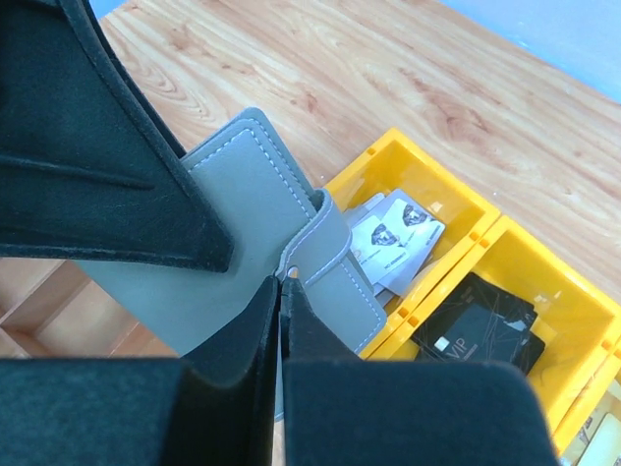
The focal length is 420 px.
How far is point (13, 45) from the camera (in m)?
0.102
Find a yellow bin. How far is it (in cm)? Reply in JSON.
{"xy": [393, 166], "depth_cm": 39.7}
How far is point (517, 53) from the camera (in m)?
0.518
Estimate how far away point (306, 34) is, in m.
0.523
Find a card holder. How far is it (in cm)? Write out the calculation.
Location: (280, 216)
Edges: (176, 349), (330, 197)
Span in the image = sqrt((330 - 176)**2 + (349 - 197)**2) = 216 px
True span ~ 7.6 cm
Depth = focal length * true span / span in the image = 420 * 7.6 / 216 = 14.8 cm
